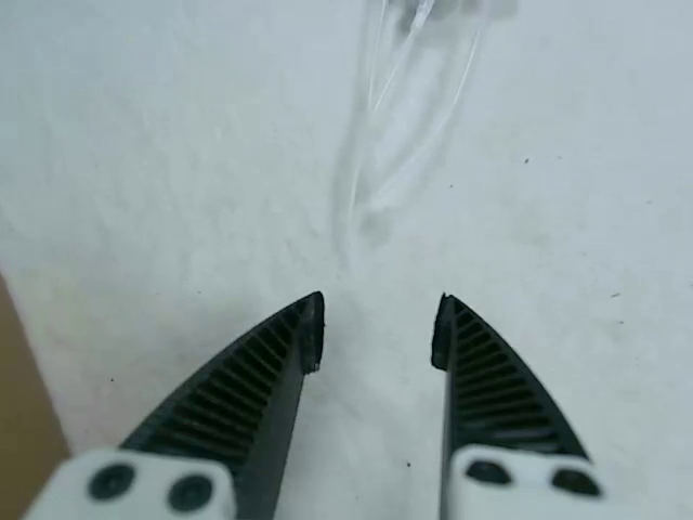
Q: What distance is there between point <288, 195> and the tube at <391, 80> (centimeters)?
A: approximately 6.6 centimeters
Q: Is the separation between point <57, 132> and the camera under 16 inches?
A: yep
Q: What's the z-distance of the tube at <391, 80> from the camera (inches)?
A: approximately 8.1 inches
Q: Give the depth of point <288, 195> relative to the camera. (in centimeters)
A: approximately 19.5 centimeters
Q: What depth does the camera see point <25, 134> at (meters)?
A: approximately 0.214 meters
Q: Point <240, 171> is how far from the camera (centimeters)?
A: approximately 20.0 centimeters
